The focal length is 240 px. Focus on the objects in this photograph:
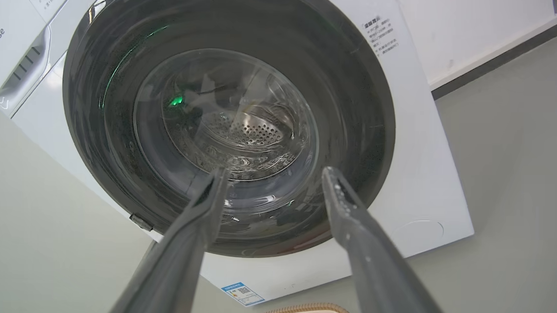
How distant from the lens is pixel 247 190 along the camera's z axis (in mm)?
487

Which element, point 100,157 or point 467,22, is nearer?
point 100,157

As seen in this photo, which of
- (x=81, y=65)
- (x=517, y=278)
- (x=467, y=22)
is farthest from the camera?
(x=467, y=22)

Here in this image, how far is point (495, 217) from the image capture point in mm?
522

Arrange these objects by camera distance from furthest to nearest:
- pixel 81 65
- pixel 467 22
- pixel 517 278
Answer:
pixel 467 22
pixel 517 278
pixel 81 65

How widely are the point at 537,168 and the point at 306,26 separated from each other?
2.085 ft

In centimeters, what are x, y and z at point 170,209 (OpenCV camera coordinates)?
(-20.8, 10.2, 45.6)

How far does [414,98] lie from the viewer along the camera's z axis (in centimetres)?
33.4

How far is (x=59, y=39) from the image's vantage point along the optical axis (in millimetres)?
343

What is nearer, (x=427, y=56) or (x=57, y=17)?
(x=57, y=17)

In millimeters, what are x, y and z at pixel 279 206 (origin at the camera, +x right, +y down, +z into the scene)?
(2, 93, 454)

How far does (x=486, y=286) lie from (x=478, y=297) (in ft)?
0.088

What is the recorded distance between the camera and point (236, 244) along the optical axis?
480 mm

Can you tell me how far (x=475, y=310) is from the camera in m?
0.429

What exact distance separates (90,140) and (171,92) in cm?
15.4

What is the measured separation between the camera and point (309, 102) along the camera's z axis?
1.104ft

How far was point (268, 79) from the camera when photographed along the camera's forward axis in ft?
1.138

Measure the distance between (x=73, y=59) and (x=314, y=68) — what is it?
0.323 metres

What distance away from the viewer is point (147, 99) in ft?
1.194

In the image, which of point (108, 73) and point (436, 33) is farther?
point (436, 33)

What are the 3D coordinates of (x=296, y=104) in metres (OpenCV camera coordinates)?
(0.026, -0.077, 0.362)

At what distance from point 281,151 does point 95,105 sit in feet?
0.989

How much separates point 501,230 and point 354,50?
0.520 metres
